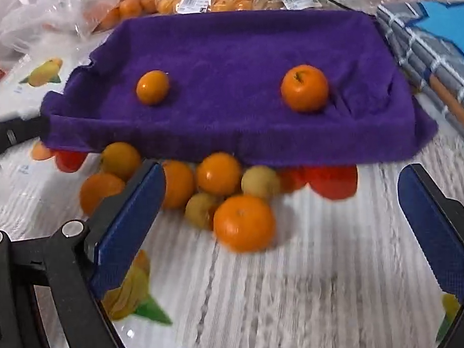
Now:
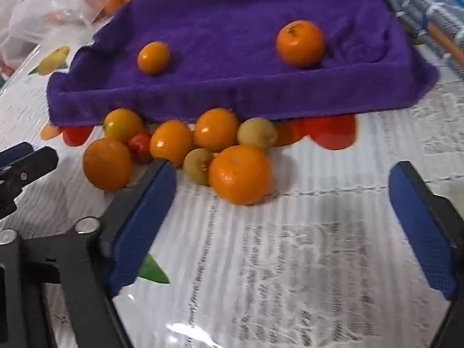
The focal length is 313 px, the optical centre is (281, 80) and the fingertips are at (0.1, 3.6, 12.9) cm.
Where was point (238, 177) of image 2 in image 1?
[242, 228]
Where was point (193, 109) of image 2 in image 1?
[195, 149]
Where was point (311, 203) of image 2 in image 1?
[312, 253]
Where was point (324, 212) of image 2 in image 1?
[324, 263]
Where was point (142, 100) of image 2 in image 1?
[142, 135]
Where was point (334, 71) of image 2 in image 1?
[339, 124]
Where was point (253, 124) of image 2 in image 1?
[257, 172]
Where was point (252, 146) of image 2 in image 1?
[255, 196]
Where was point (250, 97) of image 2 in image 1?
[255, 144]
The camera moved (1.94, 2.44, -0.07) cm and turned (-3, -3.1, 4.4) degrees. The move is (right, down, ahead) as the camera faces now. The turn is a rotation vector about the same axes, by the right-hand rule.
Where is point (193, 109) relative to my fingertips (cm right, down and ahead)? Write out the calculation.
In image 1: (195, 149)
Lens distortion: too large to triangulate
Estimated depth ≈ 24.3 cm
Right of the camera ≈ -7.0 cm
Down from the camera ≈ 2.3 cm
From the fingertips = (right, down, depth) - fingertips = (-7.0, 2.3, 24.3) - (0.1, 3.6, 12.9) = (-7.1, -1.3, 11.4) cm
Between the fingers? no
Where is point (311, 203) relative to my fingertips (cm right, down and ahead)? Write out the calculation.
In image 1: (312, 253)
Lens distortion: too large to triangulate
Estimated depth ≈ 18.9 cm
Right of the camera ≈ 2.0 cm
Down from the camera ≈ 7.9 cm
From the fingertips = (right, down, depth) - fingertips = (2.0, 7.9, 18.9) - (0.1, 3.6, 12.9) = (1.9, 4.3, 6.0) cm
Between the fingers? no
